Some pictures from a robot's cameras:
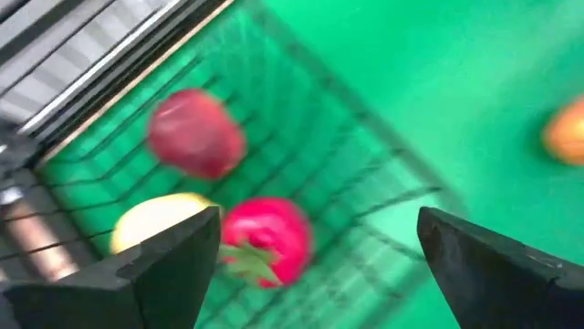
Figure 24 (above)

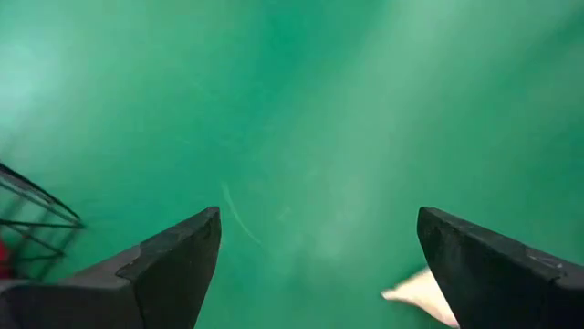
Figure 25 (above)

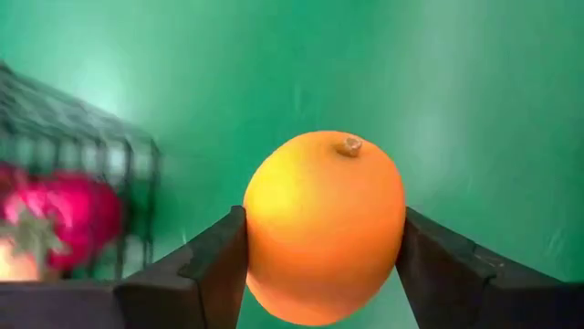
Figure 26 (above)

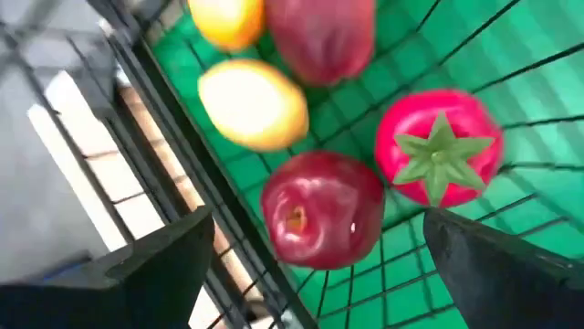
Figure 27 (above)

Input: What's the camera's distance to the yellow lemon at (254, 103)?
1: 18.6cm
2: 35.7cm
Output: 1
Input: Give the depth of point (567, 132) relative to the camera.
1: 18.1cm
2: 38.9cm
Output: 1
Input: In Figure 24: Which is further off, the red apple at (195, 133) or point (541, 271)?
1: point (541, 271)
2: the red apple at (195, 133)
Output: 2
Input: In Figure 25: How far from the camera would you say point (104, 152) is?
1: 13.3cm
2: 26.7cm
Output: 2
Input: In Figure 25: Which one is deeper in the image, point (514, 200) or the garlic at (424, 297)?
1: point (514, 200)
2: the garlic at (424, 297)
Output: 1
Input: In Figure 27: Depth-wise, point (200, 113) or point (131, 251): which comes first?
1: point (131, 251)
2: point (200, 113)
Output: 1
